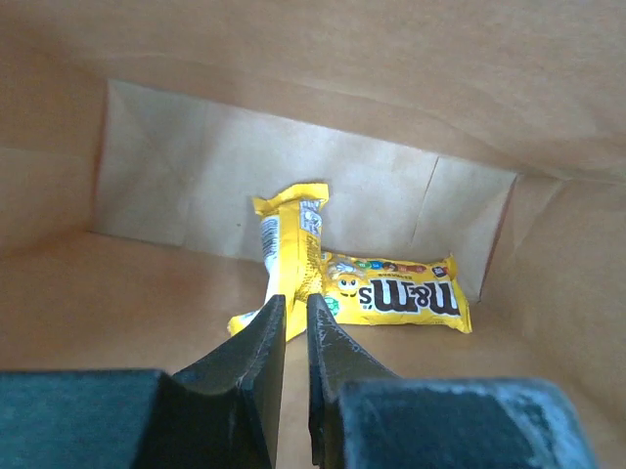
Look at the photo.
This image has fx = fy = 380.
Estimate the distance from the camera to the spot at 344,216. I need it in cm.
28.0
Estimate the true distance between the spot at 472,422 and the spot at 347,191. I need it in cm.
25.2
Distance from camera to the spot at 199,245 minus distance to the spot at 521,448: what is it in cm?
24.5
